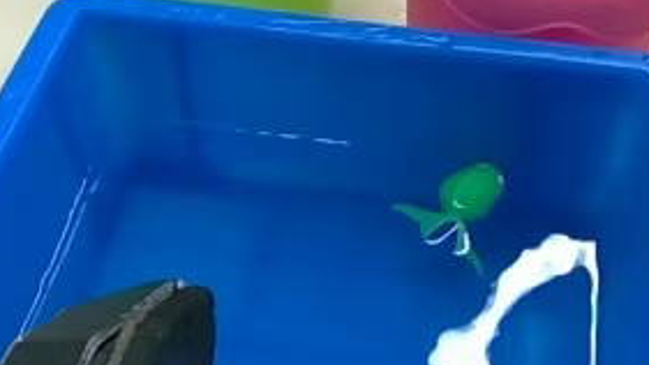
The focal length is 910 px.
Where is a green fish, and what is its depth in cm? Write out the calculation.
Position in the image: (474, 188)
Edge pixels: (434, 244), (481, 165)
Apparent size = sqrt((481 - 434)^2 + (244 - 165)^2) = 92 px
True size: about 3.0 cm
Distance = focal length * true size / apparent size = 910 * 3.0 / 92 = 29.7 cm
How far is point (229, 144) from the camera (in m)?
0.296
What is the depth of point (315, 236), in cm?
29.7
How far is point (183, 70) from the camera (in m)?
0.273
